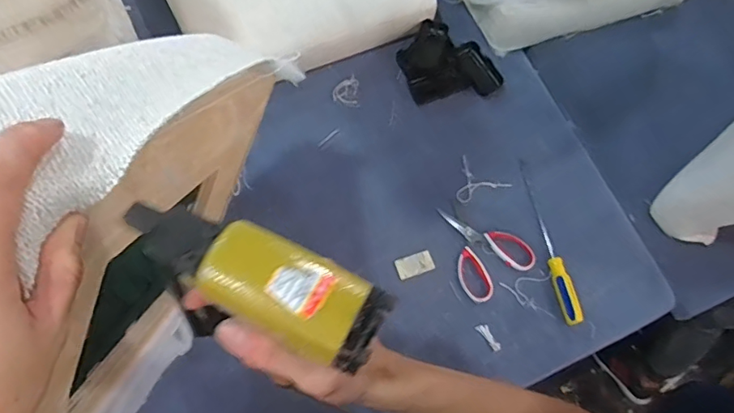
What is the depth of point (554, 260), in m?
0.849
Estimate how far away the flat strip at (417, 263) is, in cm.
85.6
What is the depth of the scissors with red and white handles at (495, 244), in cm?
86.0
